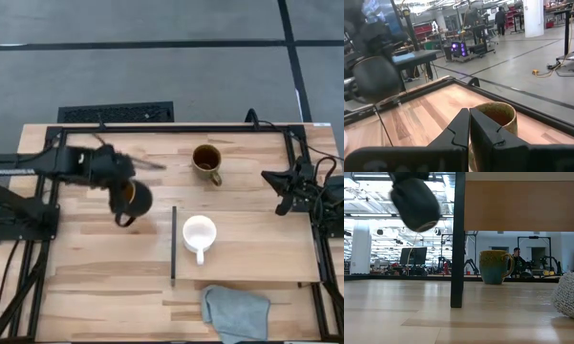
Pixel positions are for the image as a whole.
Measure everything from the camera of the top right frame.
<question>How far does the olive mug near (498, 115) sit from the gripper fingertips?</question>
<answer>About 10.2 inches straight-line.</answer>
